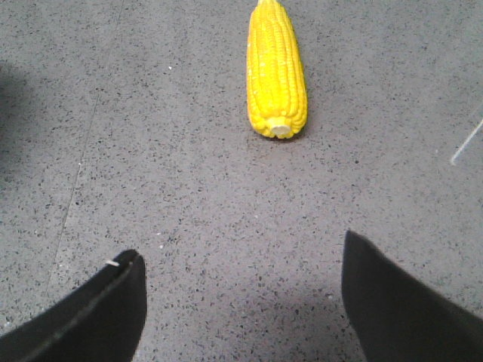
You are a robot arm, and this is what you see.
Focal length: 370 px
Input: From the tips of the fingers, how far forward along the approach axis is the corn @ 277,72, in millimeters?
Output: 230
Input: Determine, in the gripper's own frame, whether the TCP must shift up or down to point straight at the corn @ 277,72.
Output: up
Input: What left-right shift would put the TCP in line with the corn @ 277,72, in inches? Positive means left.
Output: -1.1
